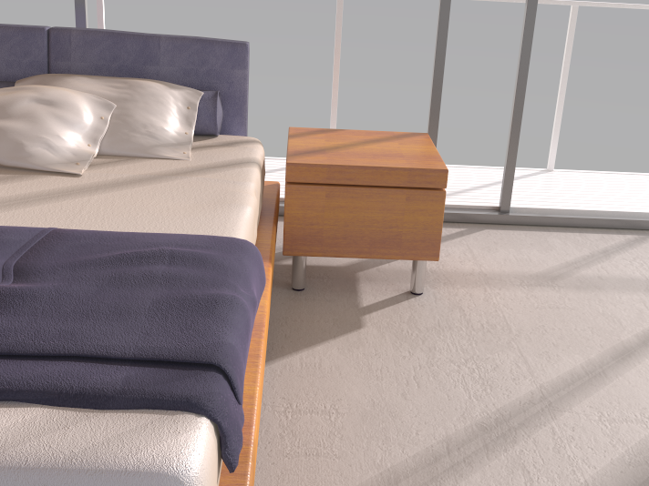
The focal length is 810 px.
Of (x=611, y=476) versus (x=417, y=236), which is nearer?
(x=611, y=476)

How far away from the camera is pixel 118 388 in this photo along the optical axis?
1.56 metres

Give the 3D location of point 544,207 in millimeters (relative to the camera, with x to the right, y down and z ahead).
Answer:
(1163, -191, 4254)

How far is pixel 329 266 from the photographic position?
3590mm

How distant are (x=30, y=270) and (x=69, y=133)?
1074 mm

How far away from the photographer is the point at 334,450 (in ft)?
7.80

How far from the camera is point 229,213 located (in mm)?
2526

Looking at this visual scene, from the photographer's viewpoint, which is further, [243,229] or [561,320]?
[561,320]

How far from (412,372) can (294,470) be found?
2.18 feet

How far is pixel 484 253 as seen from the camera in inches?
150

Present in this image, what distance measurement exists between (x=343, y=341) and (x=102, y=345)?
1392 mm

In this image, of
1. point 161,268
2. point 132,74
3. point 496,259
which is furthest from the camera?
point 496,259

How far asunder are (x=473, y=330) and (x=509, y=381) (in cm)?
36

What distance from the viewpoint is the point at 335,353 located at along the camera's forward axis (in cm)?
289

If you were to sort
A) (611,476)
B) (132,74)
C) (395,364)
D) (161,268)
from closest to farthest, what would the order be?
(161,268) < (611,476) < (395,364) < (132,74)

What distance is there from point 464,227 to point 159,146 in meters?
1.73

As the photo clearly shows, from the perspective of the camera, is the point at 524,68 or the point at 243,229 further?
the point at 524,68

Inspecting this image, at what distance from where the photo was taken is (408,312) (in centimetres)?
321

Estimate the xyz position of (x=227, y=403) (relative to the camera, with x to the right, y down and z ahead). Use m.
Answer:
(-0.19, 0.32, 1.62)

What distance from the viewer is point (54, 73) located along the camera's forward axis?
11.1 ft

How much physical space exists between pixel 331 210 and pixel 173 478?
185 centimetres

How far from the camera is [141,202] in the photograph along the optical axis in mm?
2575

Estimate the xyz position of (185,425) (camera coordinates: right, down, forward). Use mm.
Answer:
(-256, 336, 1511)
